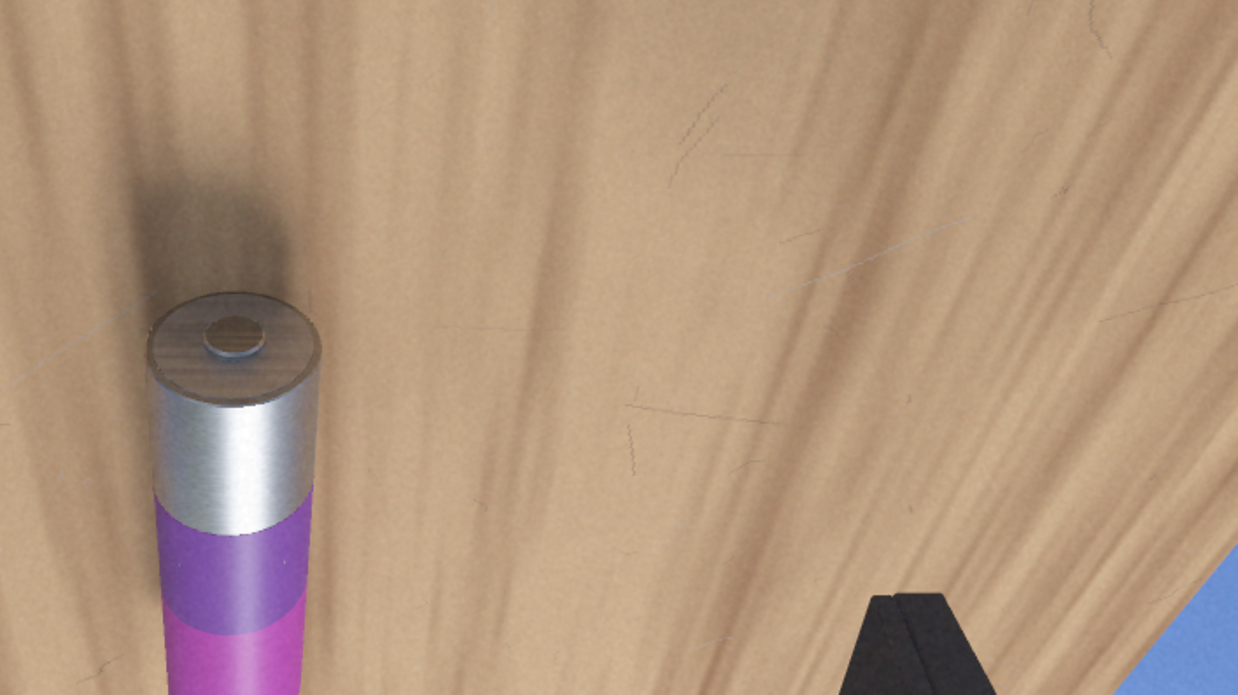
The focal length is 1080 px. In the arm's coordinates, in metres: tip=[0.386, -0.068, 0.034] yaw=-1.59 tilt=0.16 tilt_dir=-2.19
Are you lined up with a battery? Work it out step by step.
Battery: pixel (233, 489)
Where the gripper would land: (346, 409)
Gap right in the picture ≈ -0.012 m
Gap up in the picture ≈ 0.009 m, ignoring height (the point only appears below the landing spot because of the viewpoint)
Picture right, in the arm's axes = (cos(yaw), sin(yaw)) = (cos(-1.59), sin(-1.59)) = (-0.019, -1.000)
Picture up, in the arm's axes = (-sin(yaw), cos(yaw)) = (1.000, -0.019)
Move = gap right · picture right + gap up · picture up = -0.012 · (-0.019, -1.000) + 0.009 · (1.000, -0.019) = (0.009, 0.012) m
Target = tip + move = (0.386, -0.068) + (0.009, 0.012) = (0.395, -0.056) m
Length of the move = √(0.009² + 0.012²) = 0.015 m
Lined up (within 0.02 m)? 0.015 < 0.02, so yes
